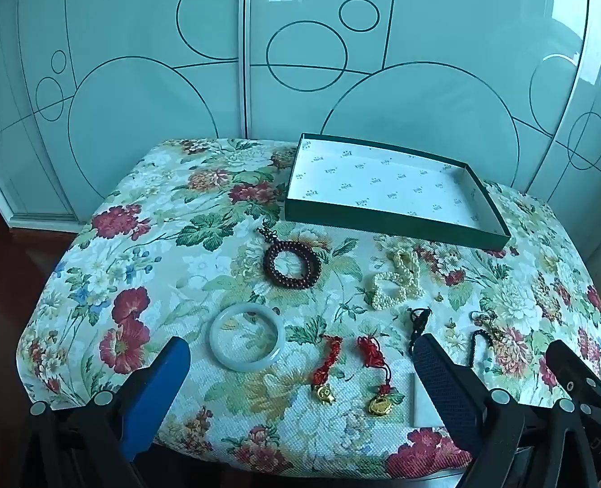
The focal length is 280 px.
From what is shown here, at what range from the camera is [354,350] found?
24.1cm

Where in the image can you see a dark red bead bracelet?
(292, 263)

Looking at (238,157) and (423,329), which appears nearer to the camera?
(423,329)

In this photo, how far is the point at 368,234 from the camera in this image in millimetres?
352

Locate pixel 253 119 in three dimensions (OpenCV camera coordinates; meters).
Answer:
(-0.100, -0.267, 0.542)

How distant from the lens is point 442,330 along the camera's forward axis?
0.256 meters

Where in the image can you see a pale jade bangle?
[247,337]

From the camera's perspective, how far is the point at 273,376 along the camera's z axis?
0.219m

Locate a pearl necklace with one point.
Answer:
(395, 281)

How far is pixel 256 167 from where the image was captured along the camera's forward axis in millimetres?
450

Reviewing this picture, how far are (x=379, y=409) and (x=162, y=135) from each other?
682mm

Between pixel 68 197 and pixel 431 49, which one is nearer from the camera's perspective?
pixel 431 49

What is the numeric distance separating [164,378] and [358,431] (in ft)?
0.580

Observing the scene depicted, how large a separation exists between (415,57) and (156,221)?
532mm

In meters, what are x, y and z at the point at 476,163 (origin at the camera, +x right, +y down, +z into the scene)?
(0.411, -0.197, 0.537)

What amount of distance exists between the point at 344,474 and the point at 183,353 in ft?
0.595

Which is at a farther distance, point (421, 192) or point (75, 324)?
point (421, 192)

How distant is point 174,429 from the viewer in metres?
0.175

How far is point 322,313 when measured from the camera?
10.54 inches

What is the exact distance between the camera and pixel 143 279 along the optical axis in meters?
0.282

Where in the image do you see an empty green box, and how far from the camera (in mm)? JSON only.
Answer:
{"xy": [393, 222], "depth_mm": 336}
